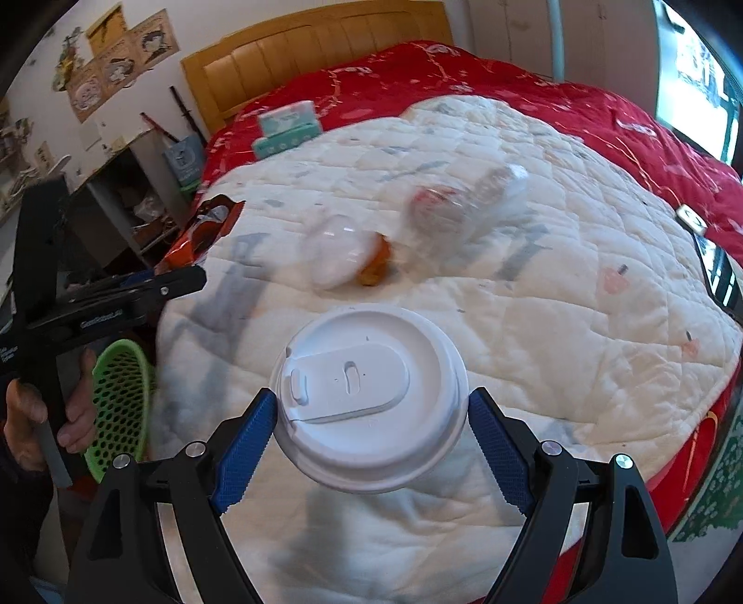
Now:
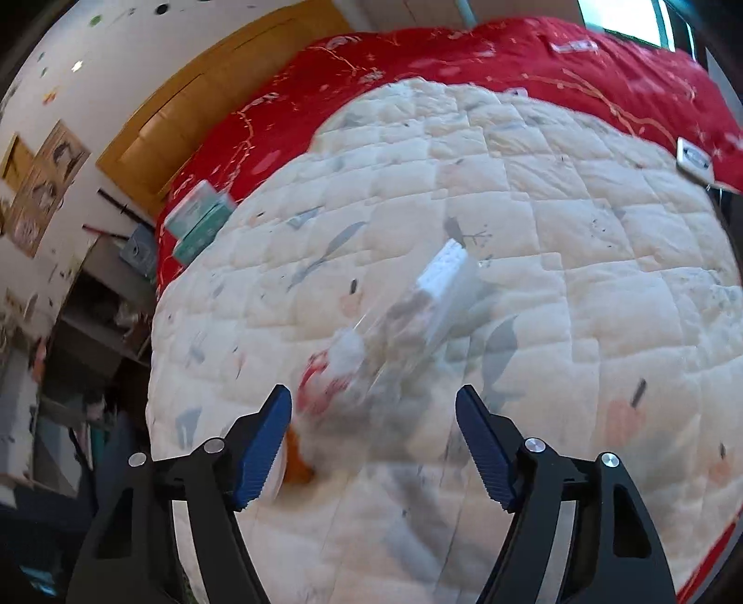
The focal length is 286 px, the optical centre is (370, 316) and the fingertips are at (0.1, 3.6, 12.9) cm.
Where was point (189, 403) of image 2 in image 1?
[255, 230]
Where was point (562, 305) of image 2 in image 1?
[575, 230]
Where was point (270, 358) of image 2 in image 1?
[352, 214]
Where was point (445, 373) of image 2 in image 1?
[501, 236]
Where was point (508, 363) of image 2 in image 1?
[543, 237]
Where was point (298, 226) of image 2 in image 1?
[391, 152]
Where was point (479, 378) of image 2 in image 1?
[523, 240]
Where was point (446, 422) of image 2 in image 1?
[500, 256]
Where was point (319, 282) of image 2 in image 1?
[408, 183]
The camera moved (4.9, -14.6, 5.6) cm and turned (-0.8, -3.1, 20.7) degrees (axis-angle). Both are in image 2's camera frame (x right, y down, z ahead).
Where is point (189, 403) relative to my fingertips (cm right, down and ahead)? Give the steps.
Same point in image 1: (255, 230)
Lens distortion: too large to triangulate
Depth ≈ 25.1 cm
Right of the camera ≈ -19.4 cm
Down from the camera ≈ 9.4 cm
From the fingertips = (right, down, depth) - fingertips = (-19.4, 9.4, 25.1) - (0.1, 3.6, 12.9) = (-19.5, 5.8, 12.2) cm
Would the fingertips close on that exact spot? no
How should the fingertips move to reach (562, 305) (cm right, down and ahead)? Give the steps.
Same point in image 1: (575, 230)
Lens distortion: too large to triangulate
Depth ≈ 14.7 cm
Right of the camera ≈ 11.7 cm
Down from the camera ≈ -0.7 cm
From the fingertips = (right, down, depth) - fingertips = (11.7, -0.7, 14.7) - (0.1, 3.6, 12.9) = (11.6, -4.3, 1.8) cm
Would the fingertips close on that exact spot? no
